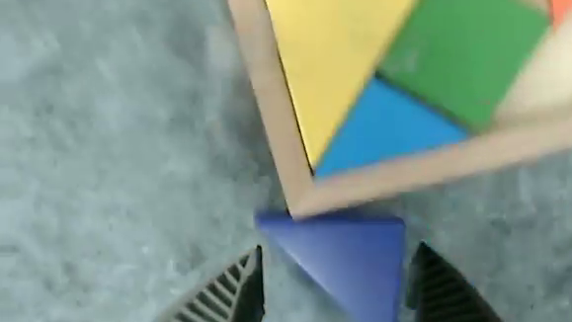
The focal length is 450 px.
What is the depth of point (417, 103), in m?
0.130
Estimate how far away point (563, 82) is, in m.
0.134
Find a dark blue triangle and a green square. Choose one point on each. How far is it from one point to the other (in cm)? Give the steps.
Dark blue triangle: pixel (352, 253), depth ≈ 14.2 cm
Green square: pixel (468, 36), depth ≈ 12.6 cm
Difference across the image ≈ 7.0 cm
Depth difference = 14.2 - 12.6 = 1.6 cm
Straight-line distance = √(difference across the image² + depth difference²) = √(7.0² + 1.6²) = 7.2 cm
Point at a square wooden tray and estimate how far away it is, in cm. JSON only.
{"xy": [569, 100], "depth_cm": 13.5}
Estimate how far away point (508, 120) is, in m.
0.137
